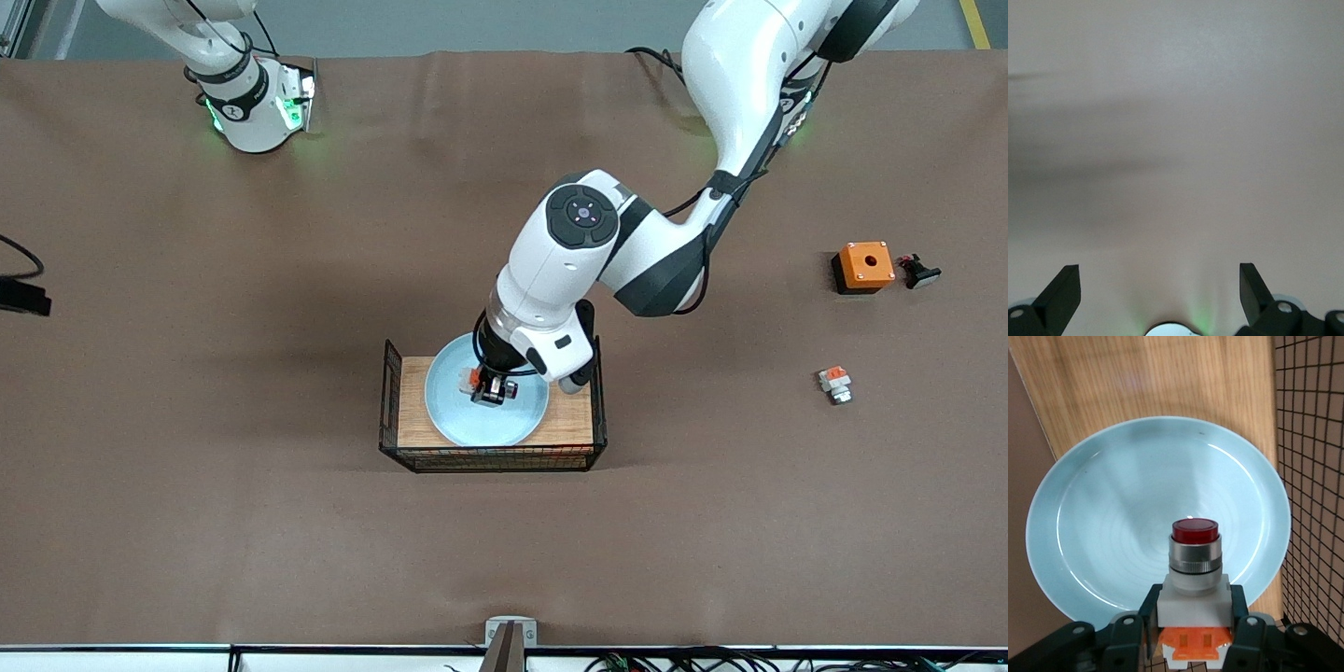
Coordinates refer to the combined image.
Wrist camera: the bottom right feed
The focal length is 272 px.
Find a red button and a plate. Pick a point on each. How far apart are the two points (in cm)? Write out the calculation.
Red button: pixel (1195, 553), depth ≈ 12.7 cm
Plate: pixel (1107, 518), depth ≈ 19.6 cm
Offset in the image plane ≈ 7.0 cm
Depth offset = 19.6 − 12.7 = 6.9 cm
Total distance = √(offset in the image plane² + depth offset²) = √(7.0² + 6.9²) = 9.8 cm
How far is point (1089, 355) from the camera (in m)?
0.15
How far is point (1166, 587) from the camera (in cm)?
14.1
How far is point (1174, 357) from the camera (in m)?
0.16
